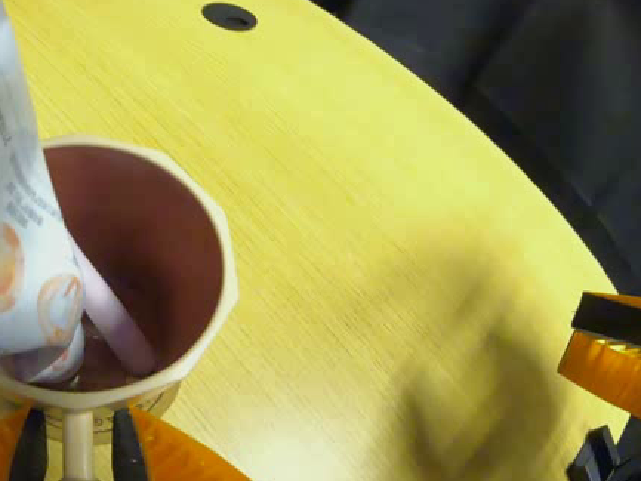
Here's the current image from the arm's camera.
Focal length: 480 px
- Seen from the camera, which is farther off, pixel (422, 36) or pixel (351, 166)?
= pixel (422, 36)
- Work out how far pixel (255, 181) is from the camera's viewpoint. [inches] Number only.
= 12.1
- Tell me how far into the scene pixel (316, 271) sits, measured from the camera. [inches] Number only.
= 11.5
